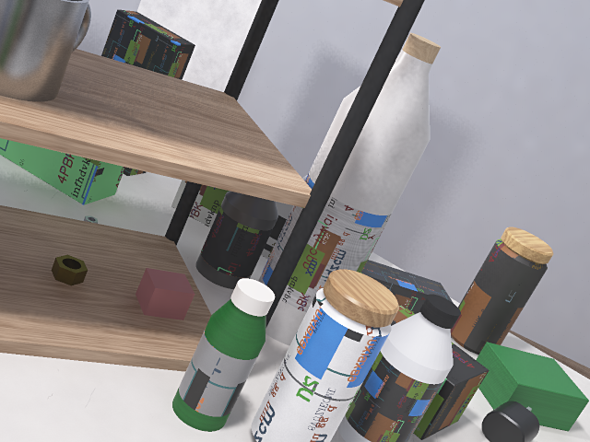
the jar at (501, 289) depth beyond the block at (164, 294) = 220 mm
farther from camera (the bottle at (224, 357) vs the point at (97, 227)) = the point at (97, 227)
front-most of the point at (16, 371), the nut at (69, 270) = the point at (16, 371)
